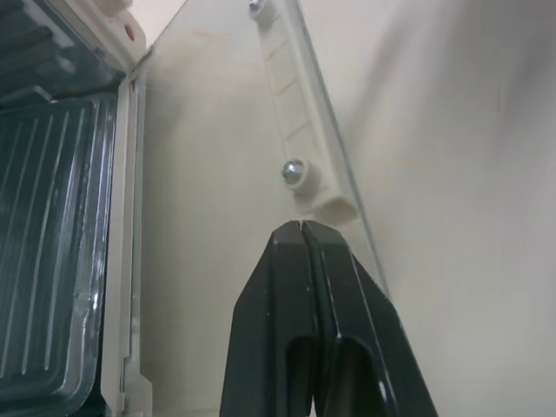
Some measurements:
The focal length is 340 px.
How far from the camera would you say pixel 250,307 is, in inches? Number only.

2.5

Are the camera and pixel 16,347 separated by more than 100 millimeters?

Yes

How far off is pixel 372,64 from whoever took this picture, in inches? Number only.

9.9

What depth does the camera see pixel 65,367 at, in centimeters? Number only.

16.2

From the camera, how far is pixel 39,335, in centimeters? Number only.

17.7

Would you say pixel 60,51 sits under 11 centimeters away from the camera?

No

